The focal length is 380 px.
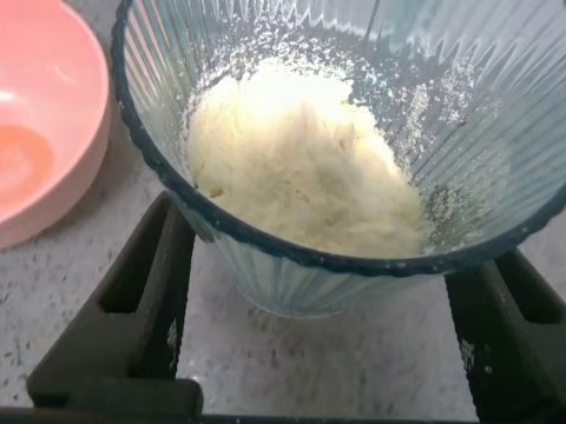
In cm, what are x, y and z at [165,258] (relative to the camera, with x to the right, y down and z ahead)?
(-2.8, 1.1, 9.0)

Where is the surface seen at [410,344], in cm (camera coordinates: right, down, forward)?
(7.7, 8.0, 22.8)

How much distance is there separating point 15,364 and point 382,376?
0.639ft

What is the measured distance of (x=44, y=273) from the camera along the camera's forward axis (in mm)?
209

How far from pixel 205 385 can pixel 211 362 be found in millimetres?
12

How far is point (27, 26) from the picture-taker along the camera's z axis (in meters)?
0.204

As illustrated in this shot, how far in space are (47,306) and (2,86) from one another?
0.446 feet

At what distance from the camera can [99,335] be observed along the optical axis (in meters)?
0.072

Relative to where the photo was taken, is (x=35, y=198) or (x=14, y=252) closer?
(x=35, y=198)

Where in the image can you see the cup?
(474,106)

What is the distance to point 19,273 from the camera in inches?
8.14

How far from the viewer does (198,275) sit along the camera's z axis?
223 millimetres

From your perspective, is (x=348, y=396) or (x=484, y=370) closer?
(x=484, y=370)

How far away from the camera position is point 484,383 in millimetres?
88

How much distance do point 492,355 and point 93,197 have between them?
0.221m

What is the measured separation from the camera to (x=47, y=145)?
0.230 metres

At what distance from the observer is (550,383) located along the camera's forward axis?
6.7 cm

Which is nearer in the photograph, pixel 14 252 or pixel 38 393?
pixel 38 393
